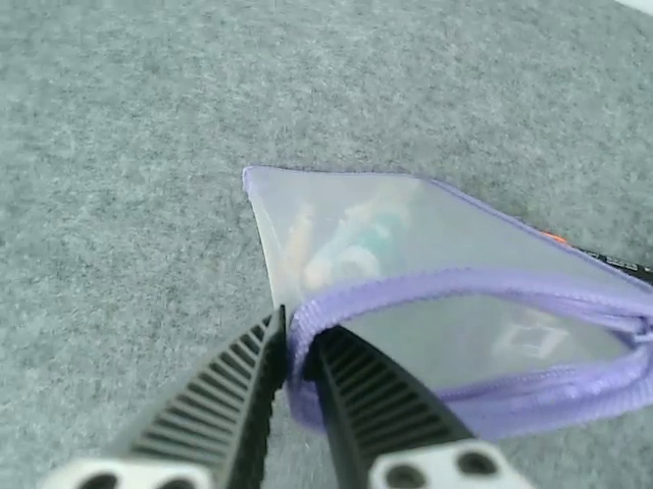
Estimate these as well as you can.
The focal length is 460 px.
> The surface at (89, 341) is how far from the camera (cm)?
The camera is 27.3cm from the surface at (89, 341).
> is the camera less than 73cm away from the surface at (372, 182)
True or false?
True
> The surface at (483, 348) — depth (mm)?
280mm, roughly.
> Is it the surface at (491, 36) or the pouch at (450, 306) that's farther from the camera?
The surface at (491, 36) lies farther out.
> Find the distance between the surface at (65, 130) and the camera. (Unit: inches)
The surface at (65, 130) sits about 11.8in away.
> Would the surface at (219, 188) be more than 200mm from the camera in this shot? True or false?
True
